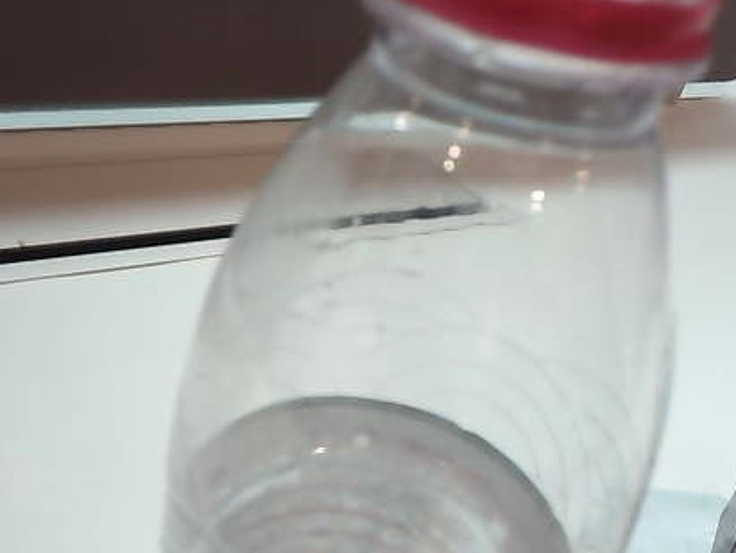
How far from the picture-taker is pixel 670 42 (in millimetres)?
737

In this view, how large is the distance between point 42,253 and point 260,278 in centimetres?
10.7

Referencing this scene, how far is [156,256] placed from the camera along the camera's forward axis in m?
0.41

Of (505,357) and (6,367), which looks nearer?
(6,367)

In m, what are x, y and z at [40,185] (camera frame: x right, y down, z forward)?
(-0.182, -0.051, 0.452)

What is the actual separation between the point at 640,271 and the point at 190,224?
0.882 feet

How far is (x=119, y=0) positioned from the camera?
479 mm

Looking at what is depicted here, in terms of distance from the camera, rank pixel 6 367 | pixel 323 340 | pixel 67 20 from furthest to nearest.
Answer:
1. pixel 67 20
2. pixel 323 340
3. pixel 6 367

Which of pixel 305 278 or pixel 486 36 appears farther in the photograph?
pixel 486 36

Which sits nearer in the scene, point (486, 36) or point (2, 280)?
point (2, 280)

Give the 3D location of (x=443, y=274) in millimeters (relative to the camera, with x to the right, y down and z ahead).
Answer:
(42, -1, 453)

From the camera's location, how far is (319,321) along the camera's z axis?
394 millimetres

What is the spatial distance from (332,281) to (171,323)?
9.3cm

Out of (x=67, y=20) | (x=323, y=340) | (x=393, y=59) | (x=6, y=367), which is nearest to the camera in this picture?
(x=6, y=367)

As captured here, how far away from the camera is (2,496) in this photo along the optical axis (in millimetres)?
272

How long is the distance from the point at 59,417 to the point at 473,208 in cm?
30.5

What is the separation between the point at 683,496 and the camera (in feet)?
1.11

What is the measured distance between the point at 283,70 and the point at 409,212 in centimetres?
14.1

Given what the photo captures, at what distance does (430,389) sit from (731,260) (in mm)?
274

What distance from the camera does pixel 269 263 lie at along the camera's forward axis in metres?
0.43

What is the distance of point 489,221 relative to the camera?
51.7cm

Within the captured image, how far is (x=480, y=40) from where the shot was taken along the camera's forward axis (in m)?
0.61

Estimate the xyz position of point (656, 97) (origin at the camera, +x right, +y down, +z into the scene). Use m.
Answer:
(0.271, -0.168, 0.789)
